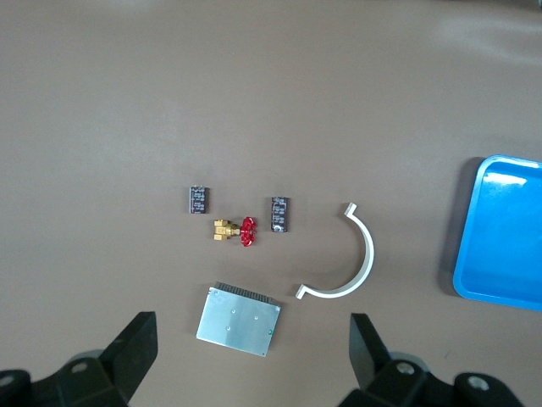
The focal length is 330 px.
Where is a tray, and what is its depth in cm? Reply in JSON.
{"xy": [500, 256], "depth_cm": 61.2}
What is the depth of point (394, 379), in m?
0.099
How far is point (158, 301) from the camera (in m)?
0.614
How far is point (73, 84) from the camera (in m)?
0.578
